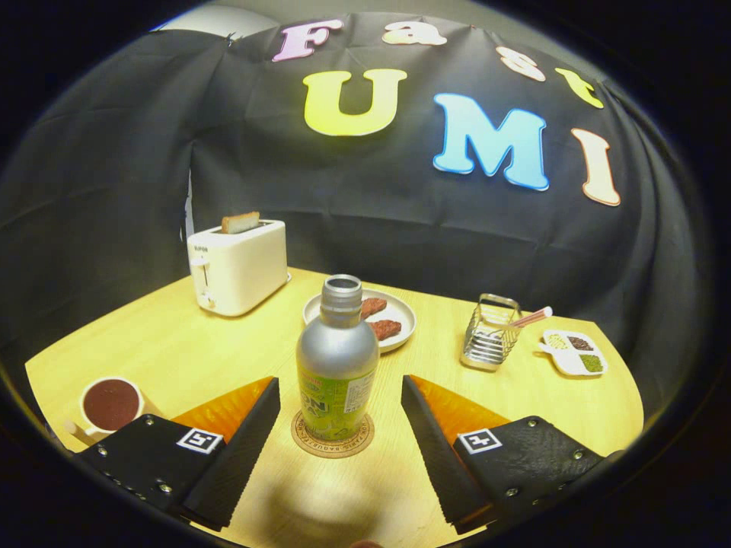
Is the round coaster seen at [333, 445] nearer than 10 cm to the camera or not?
A) Yes
B) No
B

how far is the wooden worktop seen at [177, 342] from the bottle seen at [337, 361] in real life
A) 36.5 cm
B) 14.3 cm
C) 58.4 cm
D) 22.8 cm
A

Estimate how far from the lens the wooden worktop seen at [177, 342] is.
A) 32.7 cm
B) 18.0 cm
A

Checking: how far is the toaster seen at [239, 265] from my camera right now?
A) 4.2 cm
B) 8.9 cm
C) 40.9 cm
D) 19.1 cm
C

what depth is the bottle seen at [337, 361] at
A) 14.2 cm
B) 6.8 cm
A

Give me the range from the camera to the plate seen at [400, 314].
A) 21.5 cm
B) 10.4 cm
C) 91.2 cm
D) 44.3 cm
D

Point [298, 99] is how far from the camera?
A) 119.9 cm
B) 57.5 cm
B

